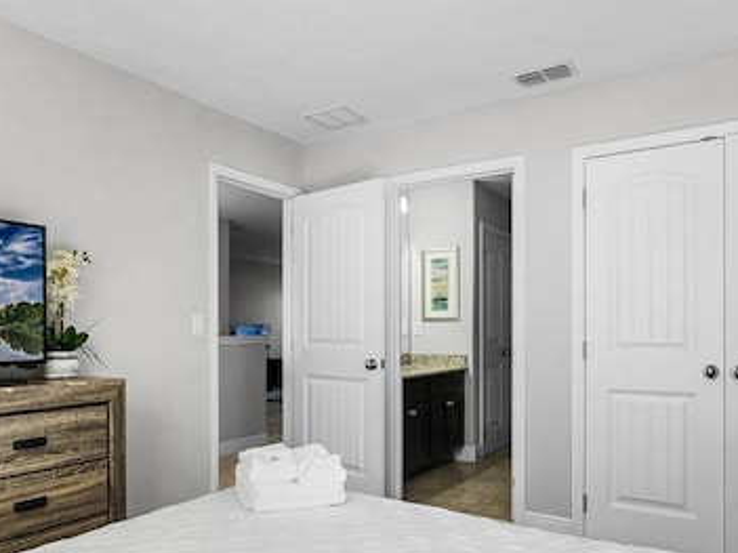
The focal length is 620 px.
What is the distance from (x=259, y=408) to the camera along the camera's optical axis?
6284mm

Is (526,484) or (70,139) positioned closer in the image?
(70,139)

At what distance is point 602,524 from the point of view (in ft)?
11.3

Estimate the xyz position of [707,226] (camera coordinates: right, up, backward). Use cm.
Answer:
(169, 24, -336)

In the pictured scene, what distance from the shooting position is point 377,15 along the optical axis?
286cm

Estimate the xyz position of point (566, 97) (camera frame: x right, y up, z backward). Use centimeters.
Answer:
(111, 100, -378)

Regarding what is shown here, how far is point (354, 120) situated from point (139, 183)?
1.51 m

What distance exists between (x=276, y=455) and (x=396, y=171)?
266cm

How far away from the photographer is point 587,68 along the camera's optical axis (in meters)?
3.50

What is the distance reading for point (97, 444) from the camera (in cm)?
246

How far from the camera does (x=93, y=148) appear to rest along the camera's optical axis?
3.09m

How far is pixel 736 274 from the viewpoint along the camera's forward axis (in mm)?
3267

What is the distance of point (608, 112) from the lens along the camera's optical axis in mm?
3653

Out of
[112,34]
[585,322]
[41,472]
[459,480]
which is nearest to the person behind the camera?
[41,472]

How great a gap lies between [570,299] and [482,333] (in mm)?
2414

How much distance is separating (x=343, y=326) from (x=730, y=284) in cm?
218

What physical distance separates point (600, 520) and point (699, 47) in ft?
8.13

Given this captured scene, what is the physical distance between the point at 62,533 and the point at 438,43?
2759 mm

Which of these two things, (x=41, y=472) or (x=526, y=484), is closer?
(x=41, y=472)

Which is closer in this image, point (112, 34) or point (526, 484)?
point (112, 34)

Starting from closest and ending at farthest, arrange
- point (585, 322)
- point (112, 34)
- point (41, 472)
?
point (41, 472) < point (112, 34) < point (585, 322)

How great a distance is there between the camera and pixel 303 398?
4.34 meters

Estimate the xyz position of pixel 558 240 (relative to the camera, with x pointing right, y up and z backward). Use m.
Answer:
(1.07, 0.19, -3.74)
